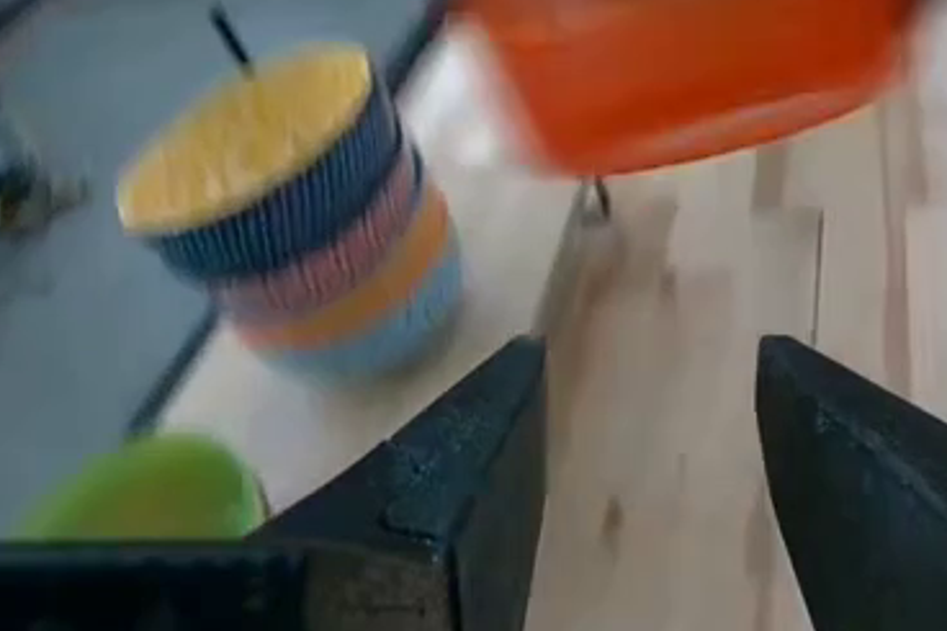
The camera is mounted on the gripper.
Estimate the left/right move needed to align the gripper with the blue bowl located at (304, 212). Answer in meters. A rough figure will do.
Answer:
Something like 0.12 m left.
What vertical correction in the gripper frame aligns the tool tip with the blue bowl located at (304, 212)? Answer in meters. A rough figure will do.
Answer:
The gripper should go 0.05 m down.
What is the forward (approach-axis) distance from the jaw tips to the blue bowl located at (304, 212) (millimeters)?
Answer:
The blue bowl located at (304, 212): 210 mm.
